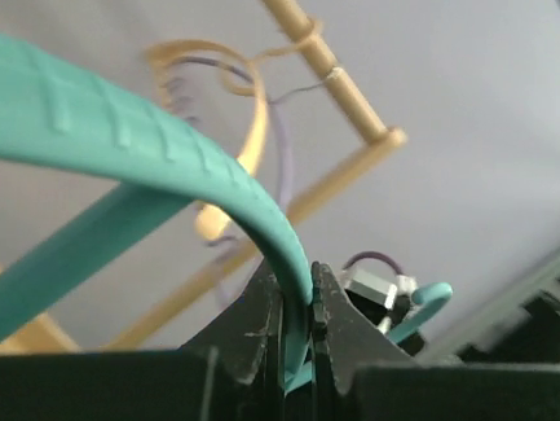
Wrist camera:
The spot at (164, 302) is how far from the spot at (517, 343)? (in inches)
about 26.7 inches
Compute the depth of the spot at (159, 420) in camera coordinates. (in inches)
about 1.4 inches
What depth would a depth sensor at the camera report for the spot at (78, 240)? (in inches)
about 3.2 inches
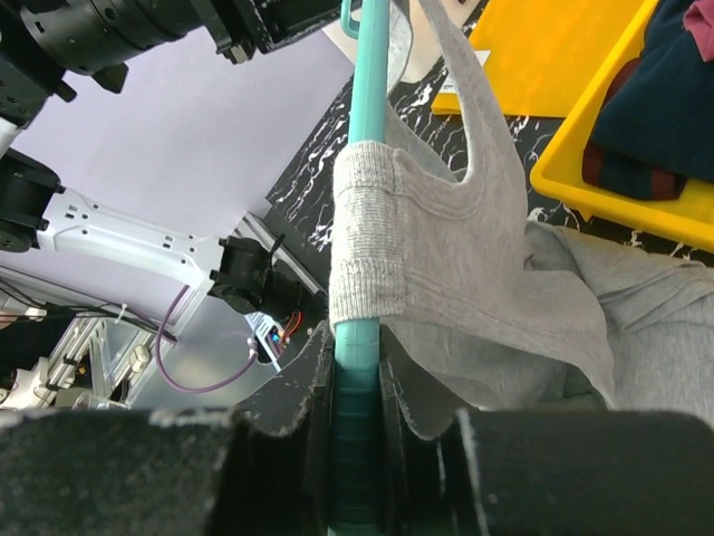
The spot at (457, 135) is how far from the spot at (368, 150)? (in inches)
about 20.0 inches
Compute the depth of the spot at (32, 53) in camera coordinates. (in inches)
about 10.4 inches
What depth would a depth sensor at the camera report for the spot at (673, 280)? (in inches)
about 13.6 inches
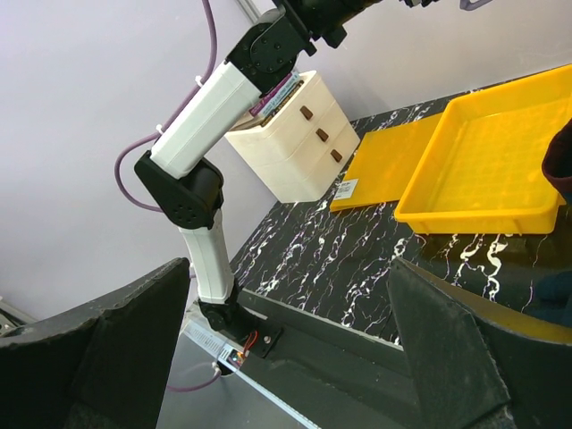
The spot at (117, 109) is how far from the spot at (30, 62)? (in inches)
about 7.5 inches
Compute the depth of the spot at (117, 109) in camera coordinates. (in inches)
about 34.4 inches
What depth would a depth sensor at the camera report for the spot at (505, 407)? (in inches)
about 2.6 inches
